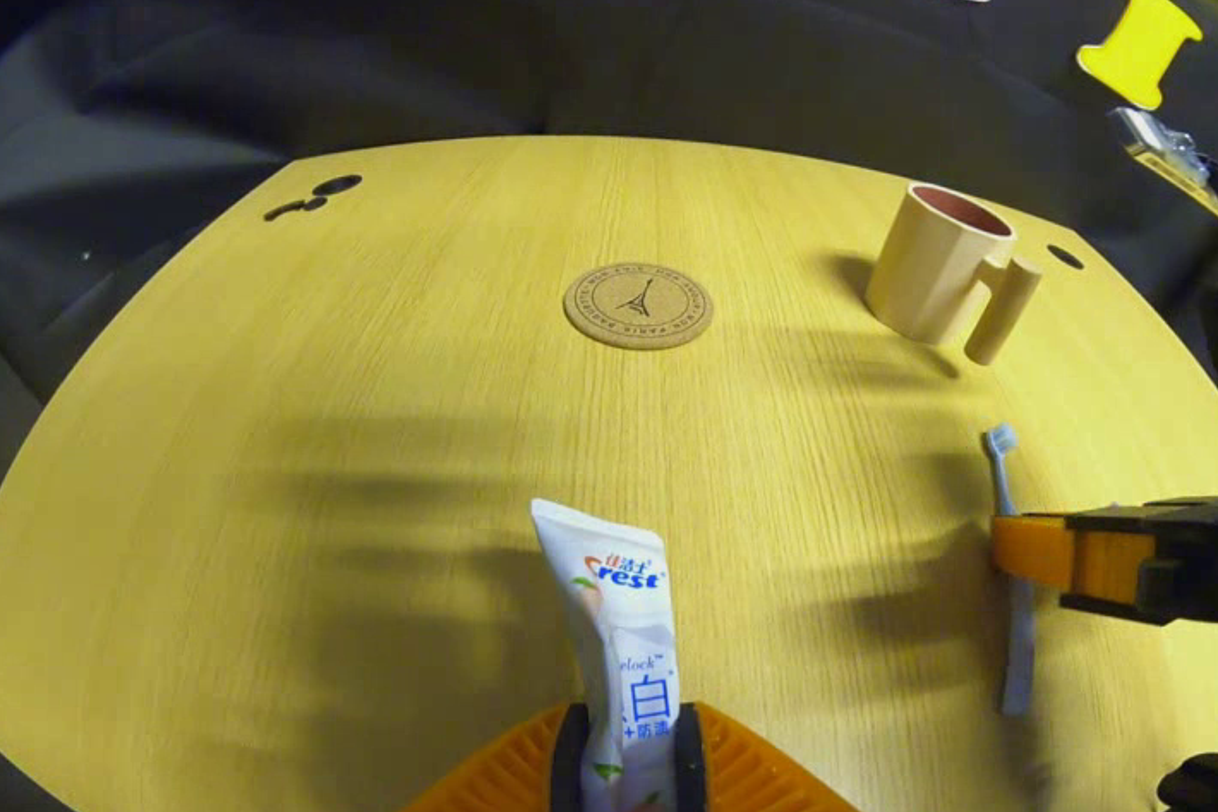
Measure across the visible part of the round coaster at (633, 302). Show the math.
Real size ≈ 8.8 cm
Edge pixels: (565, 306), (711, 306)
Size in pixels = 711 − 565 = 146 px
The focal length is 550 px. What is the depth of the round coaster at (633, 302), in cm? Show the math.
Depth = focal length × real size ÷ size in pixels = 550 × 8.8 ÷ 146 = 33.2 cm
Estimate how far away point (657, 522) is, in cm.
22.8
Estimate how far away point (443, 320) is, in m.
0.298
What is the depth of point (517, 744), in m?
0.112
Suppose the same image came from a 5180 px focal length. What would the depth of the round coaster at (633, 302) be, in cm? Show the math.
Depth = focal length × real size ÷ size in pixels = 5180 × 8.8 ÷ 146 = 312.2 cm
